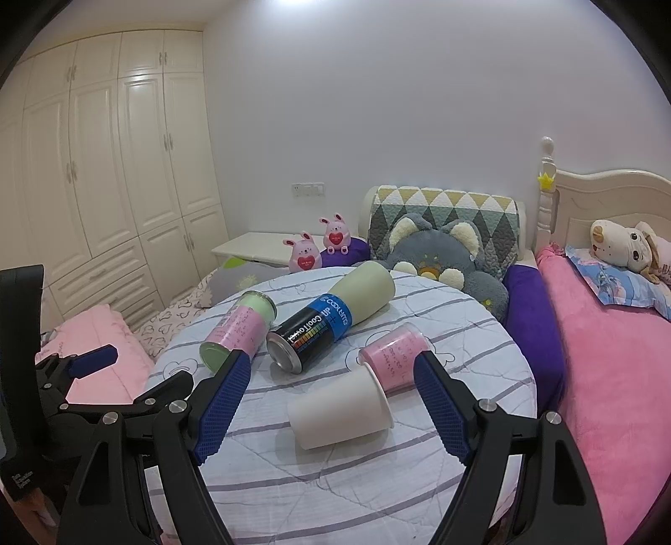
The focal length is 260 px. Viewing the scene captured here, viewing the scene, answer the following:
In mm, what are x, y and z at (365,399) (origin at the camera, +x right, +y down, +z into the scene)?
(29, 96, 207)

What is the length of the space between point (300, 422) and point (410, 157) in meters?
1.226

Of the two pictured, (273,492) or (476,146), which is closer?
(273,492)

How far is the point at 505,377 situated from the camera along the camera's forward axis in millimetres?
258

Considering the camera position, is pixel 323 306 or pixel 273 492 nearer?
pixel 273 492

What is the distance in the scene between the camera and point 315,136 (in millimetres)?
1301

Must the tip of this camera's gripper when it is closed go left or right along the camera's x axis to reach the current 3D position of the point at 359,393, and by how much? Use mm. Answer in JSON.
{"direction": "right", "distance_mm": 24}

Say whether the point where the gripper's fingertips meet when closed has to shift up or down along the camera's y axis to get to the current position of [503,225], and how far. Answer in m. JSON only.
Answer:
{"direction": "up", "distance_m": 0.282}

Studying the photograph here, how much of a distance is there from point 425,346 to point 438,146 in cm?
109.4

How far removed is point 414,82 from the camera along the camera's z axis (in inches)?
34.76

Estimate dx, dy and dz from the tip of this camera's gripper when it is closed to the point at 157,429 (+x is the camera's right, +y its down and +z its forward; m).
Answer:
(-0.057, 0.010, -0.069)

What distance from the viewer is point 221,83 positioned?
1.421 meters

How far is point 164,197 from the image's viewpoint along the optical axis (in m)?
1.562

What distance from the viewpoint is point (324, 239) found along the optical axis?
1074mm

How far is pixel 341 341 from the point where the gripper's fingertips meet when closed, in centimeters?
24.4

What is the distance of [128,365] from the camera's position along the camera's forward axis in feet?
2.089

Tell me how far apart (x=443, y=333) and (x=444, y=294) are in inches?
4.39

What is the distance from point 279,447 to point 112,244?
6.008ft

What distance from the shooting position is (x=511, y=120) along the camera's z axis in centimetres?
73.6

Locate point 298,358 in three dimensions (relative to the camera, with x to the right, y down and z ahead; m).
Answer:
(-0.038, 0.085, 0.299)

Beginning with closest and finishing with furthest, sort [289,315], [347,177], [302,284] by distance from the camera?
[289,315]
[302,284]
[347,177]

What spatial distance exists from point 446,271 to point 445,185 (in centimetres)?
49.2

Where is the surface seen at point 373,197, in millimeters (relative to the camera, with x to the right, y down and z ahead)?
(201, -421, 1151)

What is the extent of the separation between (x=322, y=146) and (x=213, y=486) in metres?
1.504

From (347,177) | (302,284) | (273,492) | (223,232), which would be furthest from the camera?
(223,232)

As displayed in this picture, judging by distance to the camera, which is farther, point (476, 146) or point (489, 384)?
point (476, 146)

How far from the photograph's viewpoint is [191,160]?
5.503 ft
